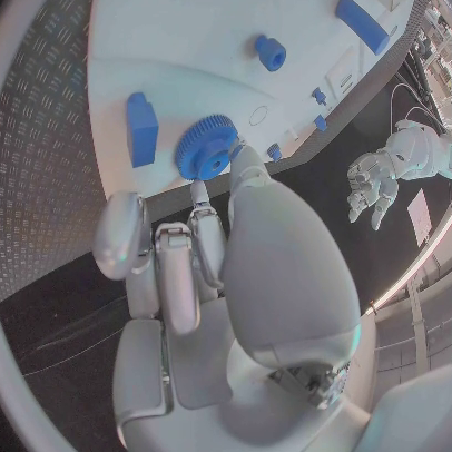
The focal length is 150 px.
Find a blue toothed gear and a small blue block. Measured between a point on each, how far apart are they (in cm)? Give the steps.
Blue toothed gear: pixel (203, 151), depth ≈ 11.4 cm
Small blue block: pixel (143, 128), depth ≈ 5.2 cm
Difference across the image ≈ 1.4 cm
Depth difference = 11.4 - 5.2 = 6.2 cm
Total distance = √(difference across the image² + depth difference²) = √(1.4² + 6.2²) = 6.4 cm
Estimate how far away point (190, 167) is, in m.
0.12
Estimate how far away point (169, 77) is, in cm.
6.4
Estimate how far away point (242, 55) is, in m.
0.07
